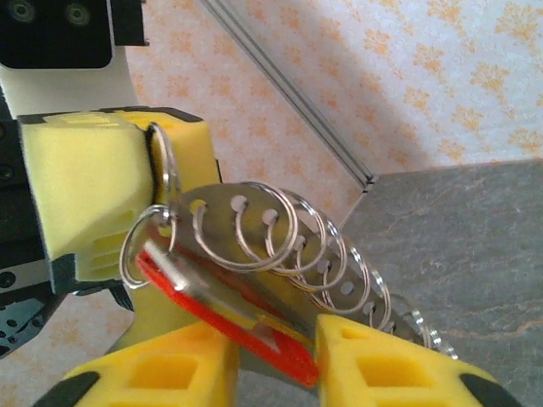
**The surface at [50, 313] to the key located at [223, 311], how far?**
0.236 m

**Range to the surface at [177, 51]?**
0.789 m

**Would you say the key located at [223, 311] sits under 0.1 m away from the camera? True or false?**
true

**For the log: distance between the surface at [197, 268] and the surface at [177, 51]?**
0.807 m

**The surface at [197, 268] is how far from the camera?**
0.077 m

